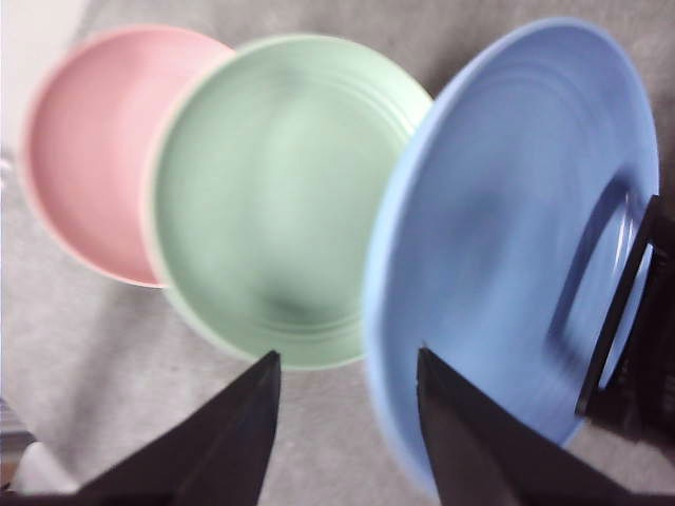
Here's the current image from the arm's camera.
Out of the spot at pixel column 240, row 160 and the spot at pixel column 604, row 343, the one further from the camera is the spot at pixel column 240, row 160.
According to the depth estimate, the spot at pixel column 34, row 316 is 23.1 in from the camera.
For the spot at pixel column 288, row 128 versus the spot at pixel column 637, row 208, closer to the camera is the spot at pixel column 637, row 208.
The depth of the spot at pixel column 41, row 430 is 20.5 in.
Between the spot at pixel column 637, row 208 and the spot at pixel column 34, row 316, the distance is 25.2 in.
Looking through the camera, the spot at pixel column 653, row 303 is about 9.7 in away.
